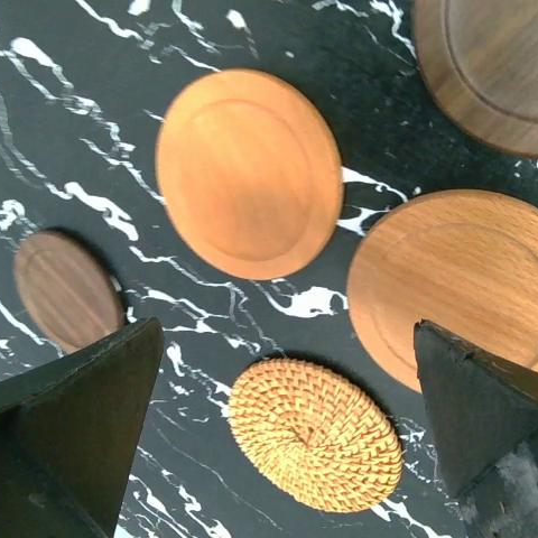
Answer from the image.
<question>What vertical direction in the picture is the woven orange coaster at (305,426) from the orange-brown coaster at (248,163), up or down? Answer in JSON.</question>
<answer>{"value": "down"}</answer>
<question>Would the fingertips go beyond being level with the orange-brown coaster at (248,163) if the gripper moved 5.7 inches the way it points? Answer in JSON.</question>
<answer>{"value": true}</answer>
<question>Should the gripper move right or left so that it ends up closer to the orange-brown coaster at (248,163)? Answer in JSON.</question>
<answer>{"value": "left"}</answer>
